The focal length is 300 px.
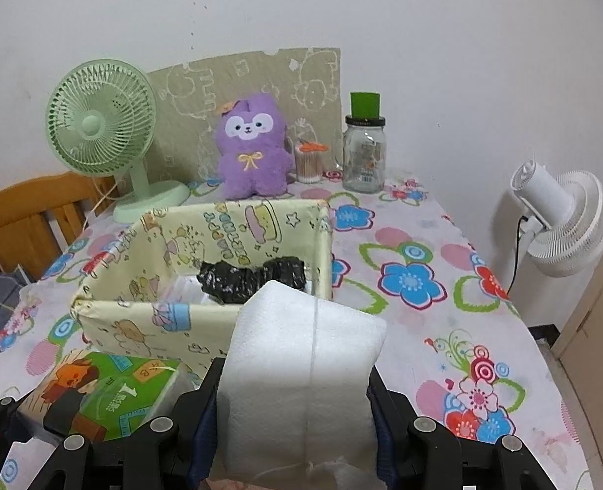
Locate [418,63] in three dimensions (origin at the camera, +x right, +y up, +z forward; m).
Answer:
(0.249, 0.401, 0.539)

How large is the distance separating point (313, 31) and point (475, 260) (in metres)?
0.52

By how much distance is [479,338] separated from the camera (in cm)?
25.2

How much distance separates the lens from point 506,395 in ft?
0.64

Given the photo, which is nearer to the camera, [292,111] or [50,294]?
[50,294]

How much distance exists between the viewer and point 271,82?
56.8 centimetres

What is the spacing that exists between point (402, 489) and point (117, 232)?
0.58 metres

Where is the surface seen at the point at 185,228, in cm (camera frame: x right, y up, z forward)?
(-12.1, 2.0, 30.3)

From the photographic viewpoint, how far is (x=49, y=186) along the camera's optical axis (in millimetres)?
602

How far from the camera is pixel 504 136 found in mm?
607

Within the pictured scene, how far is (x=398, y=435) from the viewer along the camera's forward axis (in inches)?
2.56

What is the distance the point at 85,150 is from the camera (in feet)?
1.30

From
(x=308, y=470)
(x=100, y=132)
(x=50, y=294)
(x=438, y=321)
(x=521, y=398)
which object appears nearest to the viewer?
(x=308, y=470)

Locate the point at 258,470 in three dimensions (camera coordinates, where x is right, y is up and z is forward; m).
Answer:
(-0.013, -0.066, 0.071)

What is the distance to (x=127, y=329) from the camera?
7.03 inches

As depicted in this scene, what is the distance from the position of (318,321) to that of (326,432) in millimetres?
37

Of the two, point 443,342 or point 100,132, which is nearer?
point 443,342

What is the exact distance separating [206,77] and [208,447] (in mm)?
663

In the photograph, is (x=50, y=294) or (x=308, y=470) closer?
(x=308, y=470)

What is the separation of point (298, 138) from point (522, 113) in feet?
1.89

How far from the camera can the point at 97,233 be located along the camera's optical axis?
19.47 inches

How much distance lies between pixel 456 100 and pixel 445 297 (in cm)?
51.6

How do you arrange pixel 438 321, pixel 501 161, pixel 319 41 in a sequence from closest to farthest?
pixel 438 321 < pixel 319 41 < pixel 501 161
